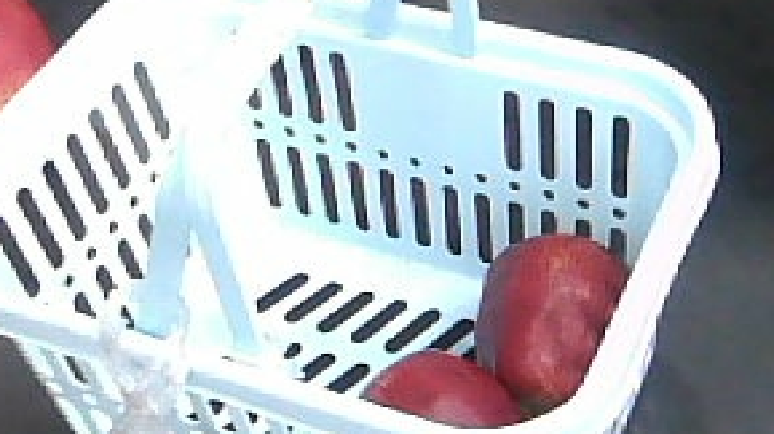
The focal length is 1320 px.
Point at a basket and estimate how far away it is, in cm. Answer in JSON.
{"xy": [250, 194], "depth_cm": 65.4}
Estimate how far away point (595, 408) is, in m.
0.419
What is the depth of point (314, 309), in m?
0.638
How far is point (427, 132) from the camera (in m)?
0.585
